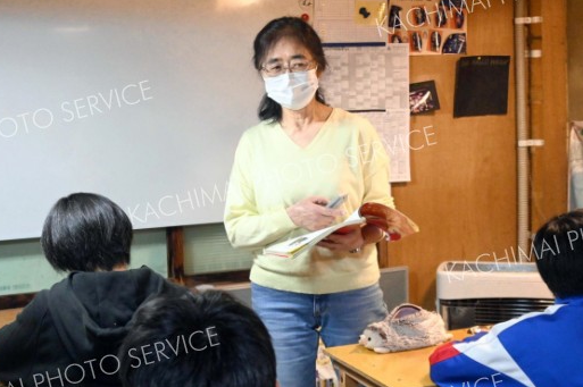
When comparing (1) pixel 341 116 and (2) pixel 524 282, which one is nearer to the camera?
(1) pixel 341 116

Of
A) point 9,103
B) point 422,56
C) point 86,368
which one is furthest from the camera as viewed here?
point 422,56

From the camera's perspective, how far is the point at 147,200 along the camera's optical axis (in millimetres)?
3270

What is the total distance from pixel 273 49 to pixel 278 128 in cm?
26

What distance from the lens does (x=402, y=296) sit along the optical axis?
3.66m

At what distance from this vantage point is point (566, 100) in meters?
3.87

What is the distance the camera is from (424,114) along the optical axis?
3.70 metres

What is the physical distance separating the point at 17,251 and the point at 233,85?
119cm

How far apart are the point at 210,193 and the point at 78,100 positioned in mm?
704

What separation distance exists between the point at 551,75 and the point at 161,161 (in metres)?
2.07

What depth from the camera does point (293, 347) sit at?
2255mm

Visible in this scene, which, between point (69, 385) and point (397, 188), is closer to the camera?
point (69, 385)

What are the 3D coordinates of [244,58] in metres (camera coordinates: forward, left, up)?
(3.36, 0.21, 0.62)

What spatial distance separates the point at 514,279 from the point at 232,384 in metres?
2.56

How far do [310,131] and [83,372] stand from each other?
41.6 inches

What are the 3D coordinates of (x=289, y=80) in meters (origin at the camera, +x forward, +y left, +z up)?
(2.38, 0.01, 0.37)

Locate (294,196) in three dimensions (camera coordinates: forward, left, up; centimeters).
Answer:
(230, -1, -1)

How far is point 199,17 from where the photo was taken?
10.8ft

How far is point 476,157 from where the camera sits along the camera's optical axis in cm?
381

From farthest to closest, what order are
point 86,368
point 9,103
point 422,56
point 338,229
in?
point 422,56, point 9,103, point 338,229, point 86,368

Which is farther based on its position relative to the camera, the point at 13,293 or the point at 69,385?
the point at 13,293

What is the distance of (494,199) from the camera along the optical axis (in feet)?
12.7

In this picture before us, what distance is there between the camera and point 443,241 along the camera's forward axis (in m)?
3.81
